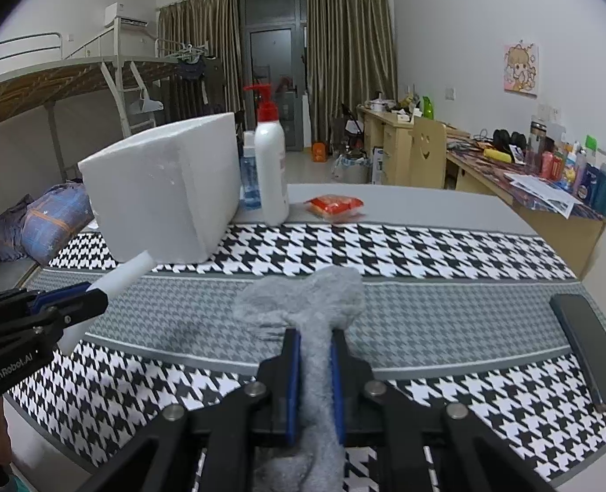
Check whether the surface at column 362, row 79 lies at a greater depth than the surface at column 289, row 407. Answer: Yes.
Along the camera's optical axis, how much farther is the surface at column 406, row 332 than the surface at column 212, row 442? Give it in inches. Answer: 6.5
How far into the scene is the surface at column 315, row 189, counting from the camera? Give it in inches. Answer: 19.6
